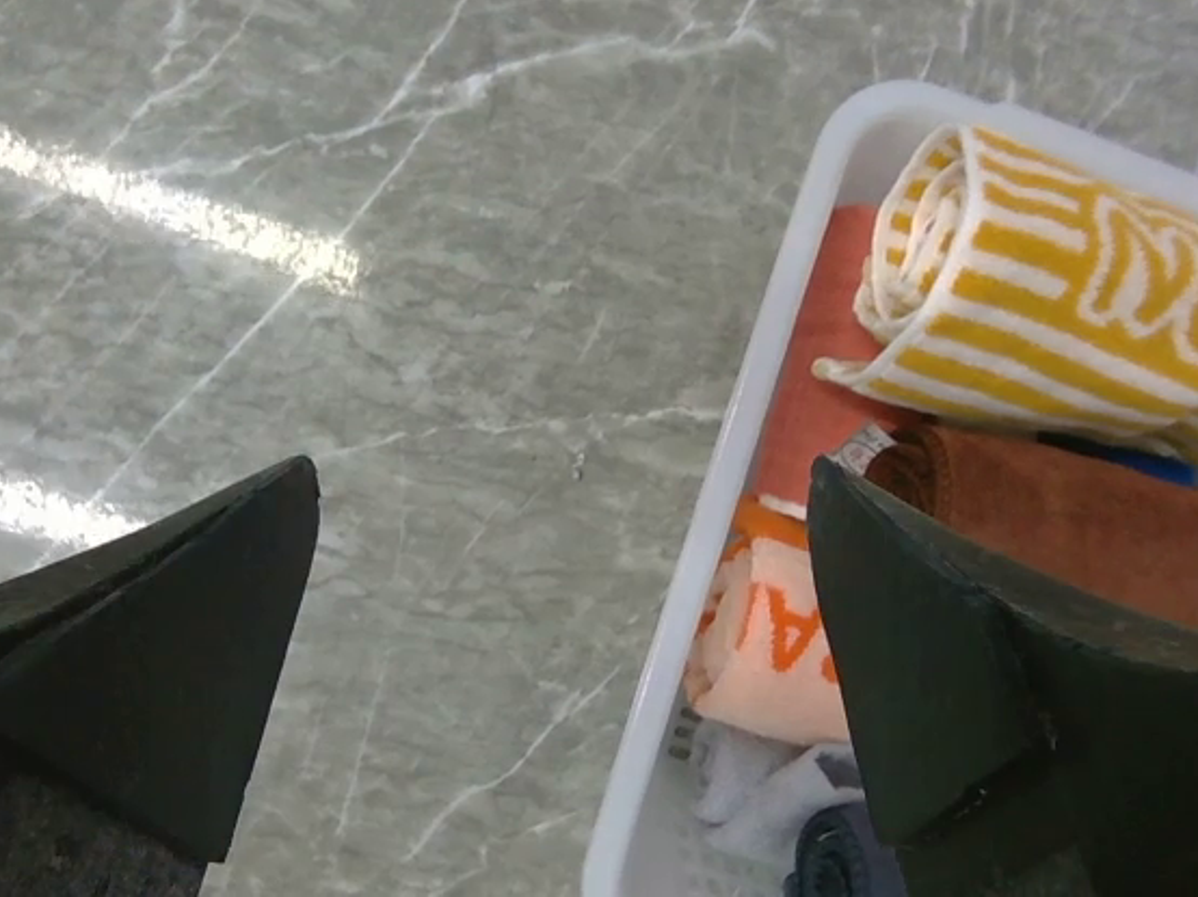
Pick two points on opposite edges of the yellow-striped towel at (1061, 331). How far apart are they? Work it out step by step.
Physical size ≈ 8.9 cm
Edges: (1037, 426), (1102, 179)
Size in pixels = √((1102 - 1037)² + (426 - 179)²) = 255 px
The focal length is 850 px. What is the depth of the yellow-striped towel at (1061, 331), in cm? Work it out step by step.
Distance from the camera = focal length × physical size / size in pixels = 850 × 8.9 / 255 = 29.7 cm
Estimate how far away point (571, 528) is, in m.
0.406
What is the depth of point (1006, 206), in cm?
27.3
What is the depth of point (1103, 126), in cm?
44.1
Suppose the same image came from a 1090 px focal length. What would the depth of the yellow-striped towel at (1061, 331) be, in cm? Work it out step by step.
Distance from the camera = focal length × physical size / size in pixels = 1090 × 8.9 / 255 = 38.0 cm
